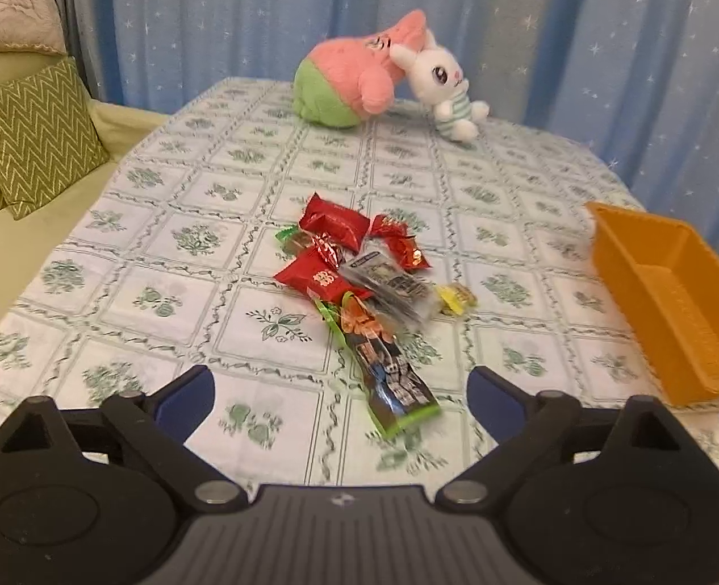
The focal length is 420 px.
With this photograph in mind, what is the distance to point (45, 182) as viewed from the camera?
89.4 centimetres

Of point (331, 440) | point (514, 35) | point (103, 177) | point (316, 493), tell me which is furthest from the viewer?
point (103, 177)

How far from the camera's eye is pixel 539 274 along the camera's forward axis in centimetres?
42.5

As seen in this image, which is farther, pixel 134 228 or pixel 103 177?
pixel 103 177

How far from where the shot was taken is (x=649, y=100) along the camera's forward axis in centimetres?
75.7

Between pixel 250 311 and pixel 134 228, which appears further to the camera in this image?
pixel 134 228

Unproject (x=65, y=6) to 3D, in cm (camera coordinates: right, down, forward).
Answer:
(-94.1, -90.7, 88.0)

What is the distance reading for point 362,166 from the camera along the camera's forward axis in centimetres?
52.9

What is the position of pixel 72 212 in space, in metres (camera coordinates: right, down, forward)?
(-0.741, -0.199, 0.905)

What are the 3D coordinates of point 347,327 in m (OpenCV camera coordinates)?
(-0.009, 0.025, 0.303)

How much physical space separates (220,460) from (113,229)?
0.265 m

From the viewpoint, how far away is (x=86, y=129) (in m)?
0.988

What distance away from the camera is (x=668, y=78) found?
692mm

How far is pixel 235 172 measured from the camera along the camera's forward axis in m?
0.475

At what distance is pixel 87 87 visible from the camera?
109.3 cm

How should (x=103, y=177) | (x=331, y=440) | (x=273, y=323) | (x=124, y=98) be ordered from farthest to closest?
(x=124, y=98)
(x=103, y=177)
(x=273, y=323)
(x=331, y=440)

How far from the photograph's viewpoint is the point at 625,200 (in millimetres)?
615

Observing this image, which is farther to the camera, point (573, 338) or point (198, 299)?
point (573, 338)

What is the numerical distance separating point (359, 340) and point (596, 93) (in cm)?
86.0

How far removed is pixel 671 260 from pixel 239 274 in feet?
1.826

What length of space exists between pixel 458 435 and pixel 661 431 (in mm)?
217

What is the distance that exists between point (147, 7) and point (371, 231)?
44.01 inches

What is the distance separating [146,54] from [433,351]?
1.257 meters
